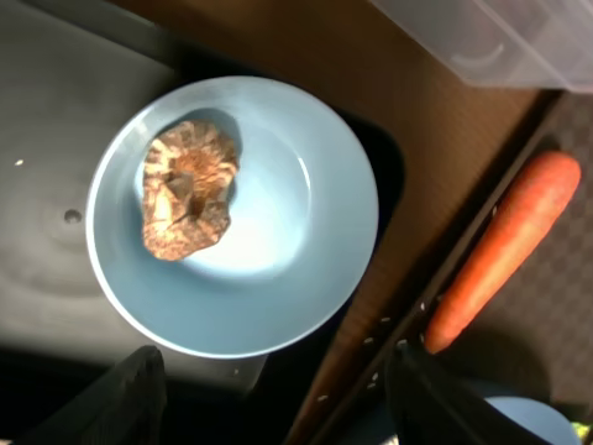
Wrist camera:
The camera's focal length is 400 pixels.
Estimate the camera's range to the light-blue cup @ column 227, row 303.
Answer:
About 20.0 centimetres
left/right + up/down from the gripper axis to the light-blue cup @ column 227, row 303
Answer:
Left 2.3 centimetres, then down 5.2 centimetres
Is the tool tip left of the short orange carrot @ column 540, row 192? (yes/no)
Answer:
Yes
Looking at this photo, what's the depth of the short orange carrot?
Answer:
About 22.3 centimetres
